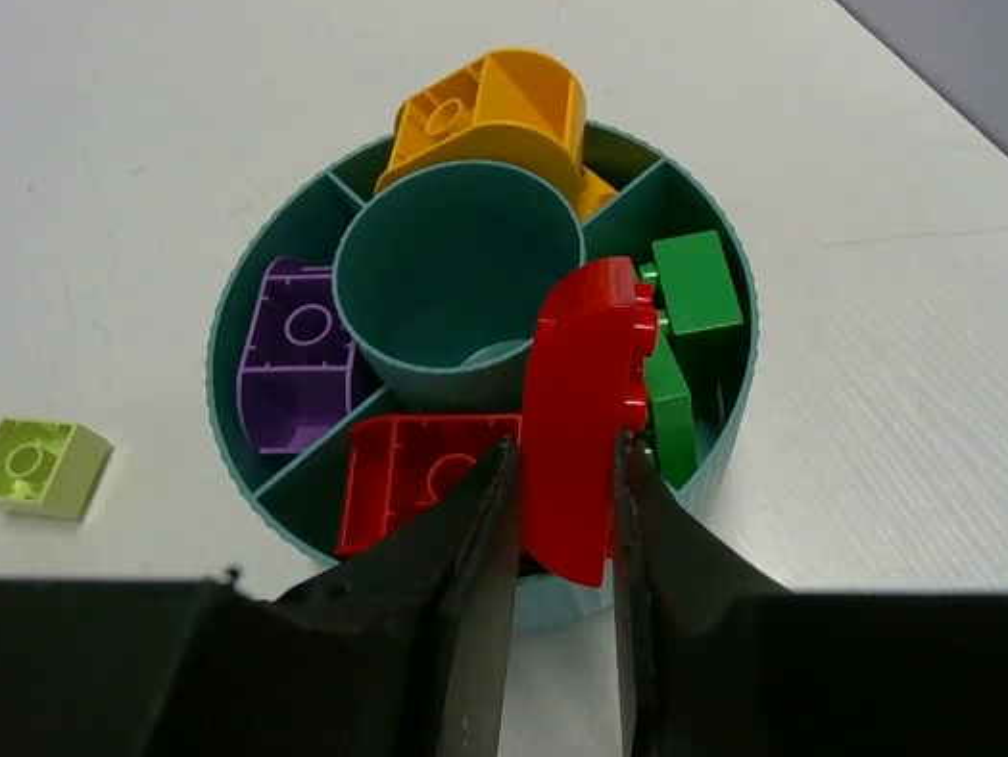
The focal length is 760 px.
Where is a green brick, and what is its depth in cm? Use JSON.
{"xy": [43, 465], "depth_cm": 27.3}
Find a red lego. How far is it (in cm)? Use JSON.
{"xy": [584, 394], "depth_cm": 14.0}
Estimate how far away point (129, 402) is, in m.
0.306
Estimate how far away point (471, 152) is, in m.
0.197
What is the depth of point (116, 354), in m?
0.318
